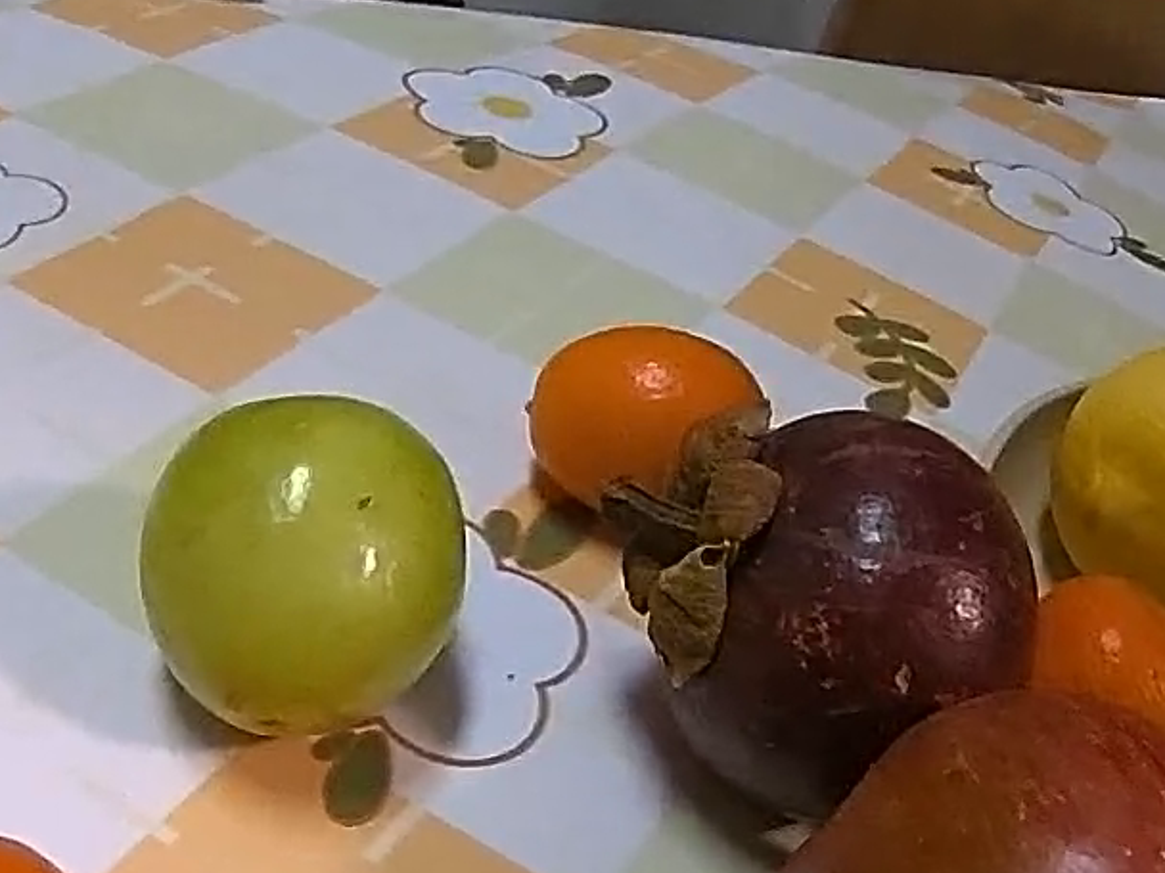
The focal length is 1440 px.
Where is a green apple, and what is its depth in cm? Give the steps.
Location: (305, 550)
Edge pixels: (302, 397), (302, 734)
Size in the image = 734 - 397 = 337 px
Physical size ~ 4.6 cm
Distance = focal length * physical size / size in the image = 1440 * 4.6 / 337 = 19.7 cm
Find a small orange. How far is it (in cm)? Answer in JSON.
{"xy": [1114, 646], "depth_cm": 22.3}
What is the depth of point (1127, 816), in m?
0.149
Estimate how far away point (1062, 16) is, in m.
0.611
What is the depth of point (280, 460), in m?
0.186
